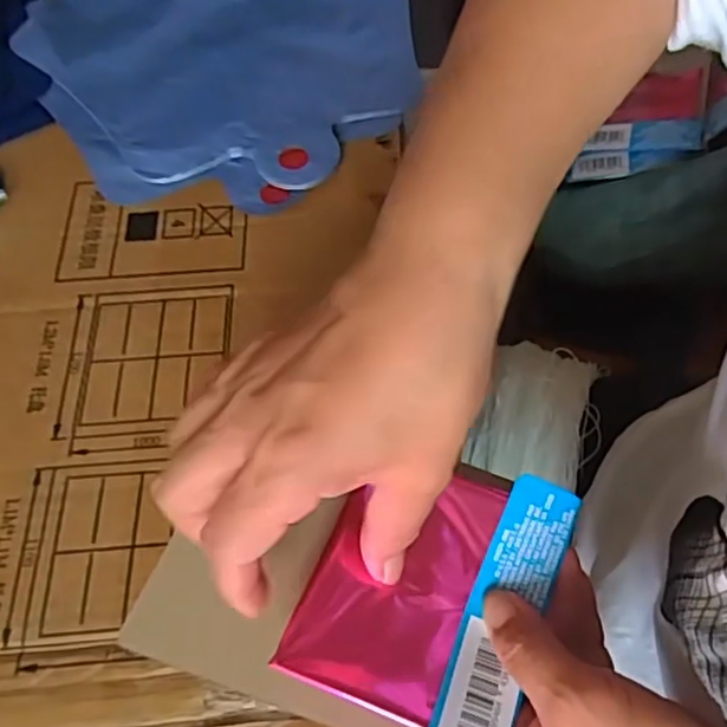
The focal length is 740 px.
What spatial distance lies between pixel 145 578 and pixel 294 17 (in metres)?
0.35

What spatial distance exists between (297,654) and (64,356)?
18.4cm

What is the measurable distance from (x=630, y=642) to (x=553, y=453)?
0.17 metres

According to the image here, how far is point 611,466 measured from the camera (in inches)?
16.99

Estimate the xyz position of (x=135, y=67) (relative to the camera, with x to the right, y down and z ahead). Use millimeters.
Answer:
(-124, -167, 460)

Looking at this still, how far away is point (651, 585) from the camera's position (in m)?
0.35

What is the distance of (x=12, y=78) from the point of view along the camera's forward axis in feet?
1.54

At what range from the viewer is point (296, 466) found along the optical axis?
22.5cm

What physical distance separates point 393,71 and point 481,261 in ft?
0.82

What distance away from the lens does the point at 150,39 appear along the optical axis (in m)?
0.47

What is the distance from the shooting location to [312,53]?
1.496ft

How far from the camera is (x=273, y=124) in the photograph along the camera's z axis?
42.2 centimetres

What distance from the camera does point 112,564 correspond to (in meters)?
0.31

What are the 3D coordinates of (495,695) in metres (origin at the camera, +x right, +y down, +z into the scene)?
(0.050, 0.121, 0.258)

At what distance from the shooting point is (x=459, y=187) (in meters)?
0.23

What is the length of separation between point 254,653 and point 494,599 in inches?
3.62

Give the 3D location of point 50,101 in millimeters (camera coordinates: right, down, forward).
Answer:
(-169, -145, 457)
